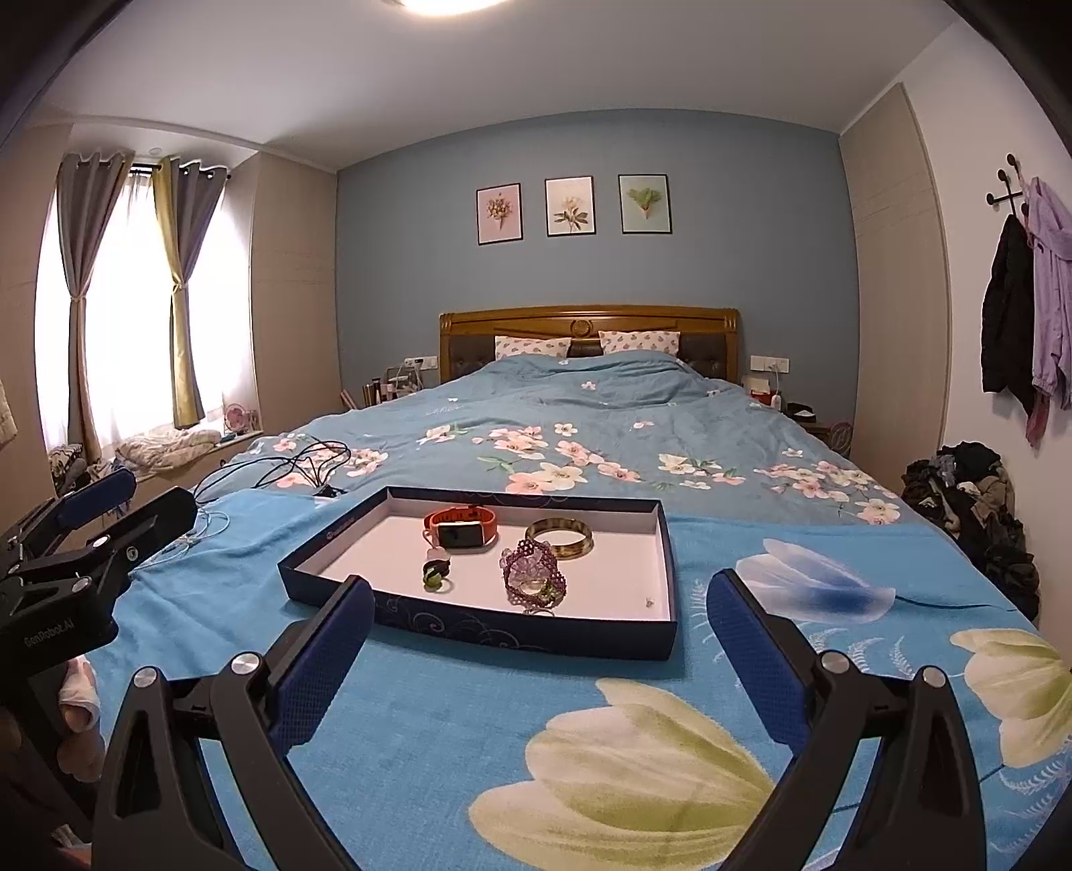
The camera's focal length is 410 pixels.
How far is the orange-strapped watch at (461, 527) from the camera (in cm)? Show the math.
True size: about 6.7 cm
Edge pixels: (424, 529), (496, 526)
Apparent size = sqrt((496 - 424)^2 + (529 - 526)^2) = 72 px
Depth = focal length * true size / apparent size = 410 * 6.7 / 72 = 38.2 cm
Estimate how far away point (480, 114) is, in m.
1.882
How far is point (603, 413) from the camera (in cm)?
132.2
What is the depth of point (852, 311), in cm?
184.1
